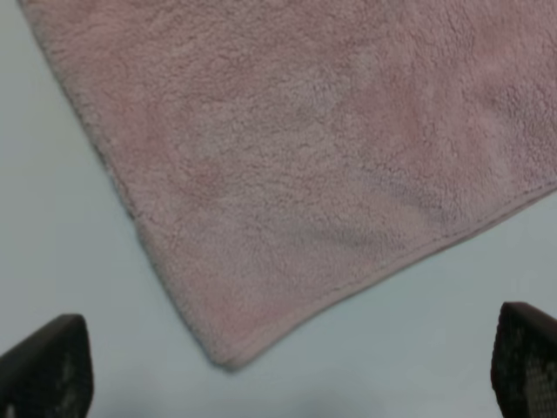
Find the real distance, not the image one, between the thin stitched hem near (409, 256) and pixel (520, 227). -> Approximately 6.8 centimetres.
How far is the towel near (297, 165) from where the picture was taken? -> I'd say 23.9 centimetres.
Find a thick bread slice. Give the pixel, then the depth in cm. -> This photo doesn't show any thick bread slice.
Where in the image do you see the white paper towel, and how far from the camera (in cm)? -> I can't answer that: there isn't a white paper towel in the photo.
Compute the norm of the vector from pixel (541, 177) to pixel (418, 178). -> I get 6.7 centimetres.
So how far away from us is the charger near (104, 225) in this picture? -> This image doesn't seem to have a charger in it.
